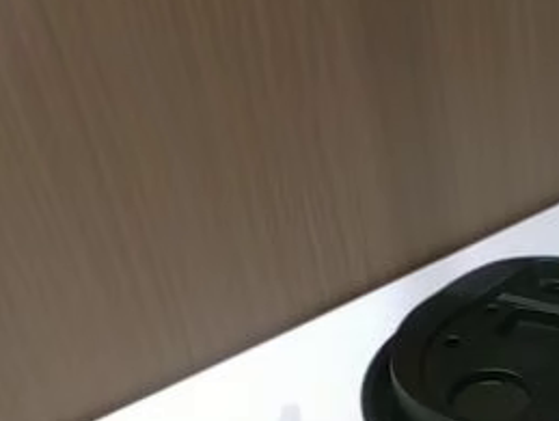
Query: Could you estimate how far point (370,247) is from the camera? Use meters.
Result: Around 0.438 meters.
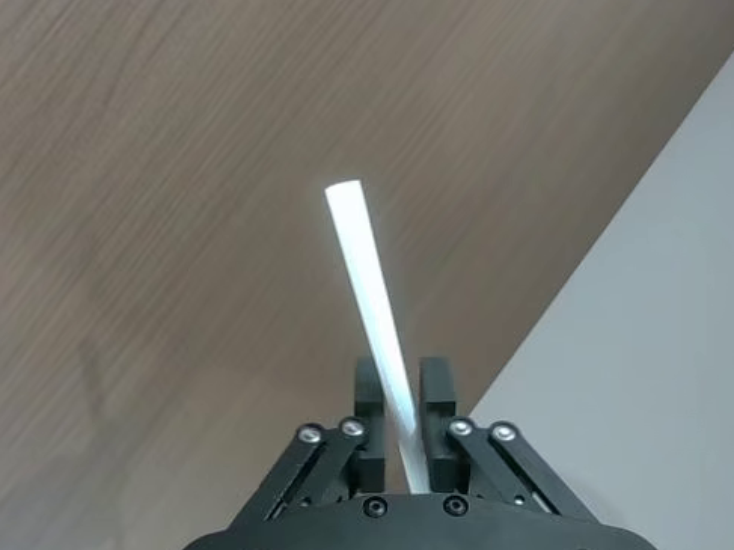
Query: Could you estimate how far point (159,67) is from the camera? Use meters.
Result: Around 0.262 meters.
